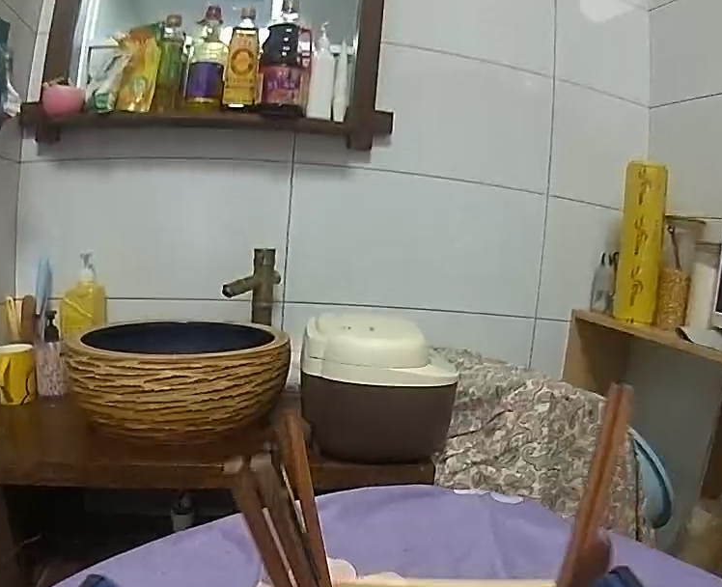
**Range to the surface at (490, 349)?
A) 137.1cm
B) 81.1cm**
A

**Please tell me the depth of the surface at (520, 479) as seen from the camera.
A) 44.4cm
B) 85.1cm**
B

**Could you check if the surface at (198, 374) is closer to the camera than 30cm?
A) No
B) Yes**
A

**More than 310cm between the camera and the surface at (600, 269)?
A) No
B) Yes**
A

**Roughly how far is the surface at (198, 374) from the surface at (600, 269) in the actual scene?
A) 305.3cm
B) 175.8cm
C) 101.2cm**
C

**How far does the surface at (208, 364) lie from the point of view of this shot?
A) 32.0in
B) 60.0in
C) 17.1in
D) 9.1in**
A

